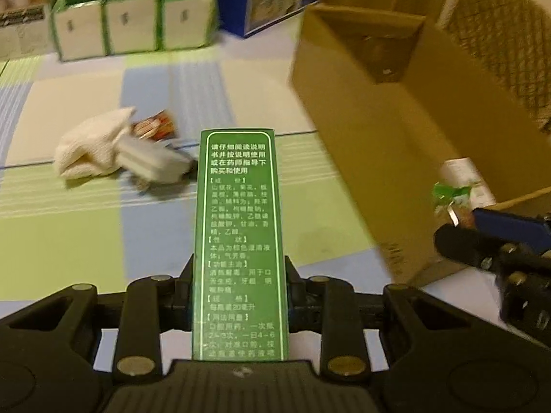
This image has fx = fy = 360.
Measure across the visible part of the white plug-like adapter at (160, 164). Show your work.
True span ≈ 7.6 cm
Opposite edges: (117, 153), (188, 171)
Span in the image = √((188 − 117)² + (171 − 153)²) = 73 px
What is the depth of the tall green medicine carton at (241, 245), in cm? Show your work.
True span ≈ 2.9 cm
Opposite edges: (194, 245), (282, 245)
Span in the image = 282 − 194 = 88 px
Distance = focal length × true span ÷ span in the image = 360 × 2.9 ÷ 88 = 11.9 cm
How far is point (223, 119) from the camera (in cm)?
45.3
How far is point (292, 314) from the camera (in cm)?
10.6
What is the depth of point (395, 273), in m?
0.312
